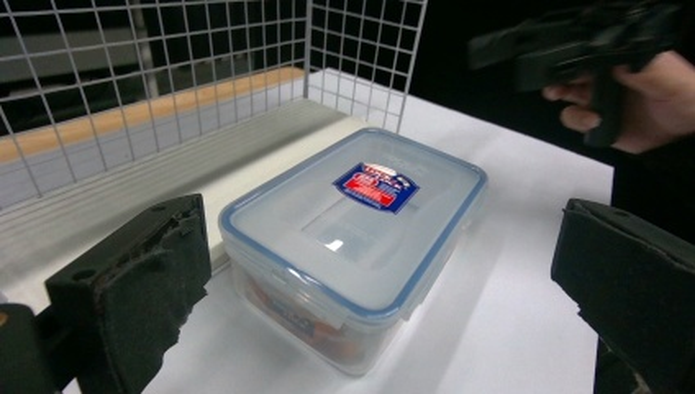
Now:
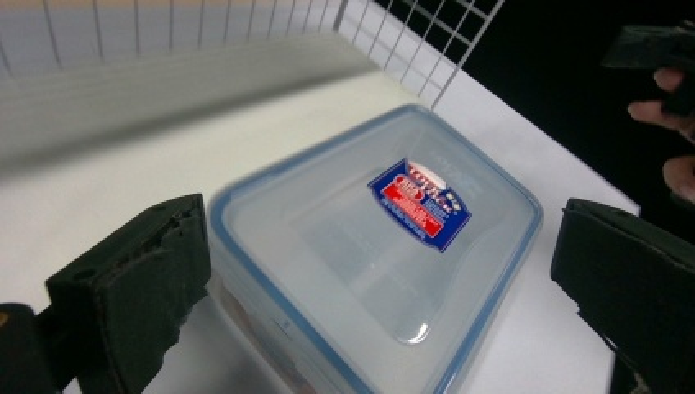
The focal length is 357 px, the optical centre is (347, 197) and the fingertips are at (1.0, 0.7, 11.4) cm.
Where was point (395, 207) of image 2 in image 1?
[356, 193]
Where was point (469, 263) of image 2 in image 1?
[420, 218]
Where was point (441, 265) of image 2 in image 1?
[396, 222]
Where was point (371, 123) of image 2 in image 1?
[332, 146]
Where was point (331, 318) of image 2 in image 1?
[314, 264]
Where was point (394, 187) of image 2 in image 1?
[353, 181]
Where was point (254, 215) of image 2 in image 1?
[253, 216]
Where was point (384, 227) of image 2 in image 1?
[348, 206]
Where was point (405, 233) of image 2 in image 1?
[365, 207]
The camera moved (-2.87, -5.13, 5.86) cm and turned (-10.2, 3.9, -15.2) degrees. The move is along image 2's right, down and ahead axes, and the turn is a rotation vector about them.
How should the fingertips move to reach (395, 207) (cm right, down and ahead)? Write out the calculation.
In image 1: (356, 193)
Lens distortion: small
With the camera's turn undone = (356, 193) rotated by (10.2, -3.9, 15.2) degrees = (341, 129)
Parallax in y = 129 - 207 = -78 px
Pixels from centre = 129 - 197 = -68 px
Depth = (focal length * move down - pixels from centre * move ahead) / parallax = (357 * (-5.13) - (-68) * 5.86) / (-78) = (-1831.41 - (-398.48)) / (-78) = -1432.93 / (-78) = 18.4 cm
Right of the camera = (x - centre x) * depth / focal length = (395 - 347) * 18.4 / 357 = 2.5 cm
Down from the camera = (y - centre y) * depth / focal length = (207 - 197) * 18.4 / 357 = 0.5 cm
Offset = (right, down, depth) - fingertips = (2.5, 0.5, 18.4) - (1.0, 0.7, 11.4) = (1.5, -0.2, 7.0) cm
Between the fingers? no
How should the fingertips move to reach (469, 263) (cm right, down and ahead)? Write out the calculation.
In image 1: (420, 218)
Lens distortion: small
With the camera's turn undone = (420, 218) rotated by (10.2, -3.9, 15.2) degrees = (396, 170)
Parallax in y = 170 - 263 = -93 px
Pixels from centre = 170 - 197 = -27 px
Depth = (focal length * move down - pixels from centre * move ahead) / parallax = (357 * (-5.13) - (-27) * 5.86) / (-93) = (-1831.41 - (-158.22)) / (-93) = -1673.19 / (-93) = 18.0 cm
Right of the camera = (x - centre x) * depth / focal length = (469 - 347) * 18.0 / 357 = 6.2 cm
Down from the camera = (y - centre y) * depth / focal length = (263 - 197) * 18.0 / 357 = 3.3 cm
Offset = (right, down, depth) - fingertips = (6.2, 3.3, 18.0) - (1.0, 0.7, 11.4) = (5.2, 2.6, 6.6) cm
Between the fingers? no
